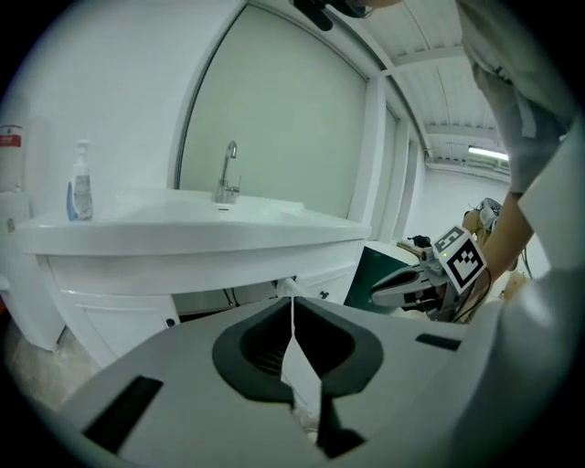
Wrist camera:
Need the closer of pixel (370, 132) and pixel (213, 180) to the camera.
Pixel (213, 180)
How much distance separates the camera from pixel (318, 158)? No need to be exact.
1031 millimeters
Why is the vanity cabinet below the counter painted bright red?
The cabinet below the counter is not red; it is white.
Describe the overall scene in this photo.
The photo shows a white washroom-like area with a countertop, a metal faucet and a pump bottle, with a large pale panel behind them. A gray gripper fills the foreground, and a person's arm and another gripper-like device with a square marker are on the right.
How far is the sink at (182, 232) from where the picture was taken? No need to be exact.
176 millimeters
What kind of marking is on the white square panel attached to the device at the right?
It has a blocky black-and-white square pattern, like a fiducial marker.
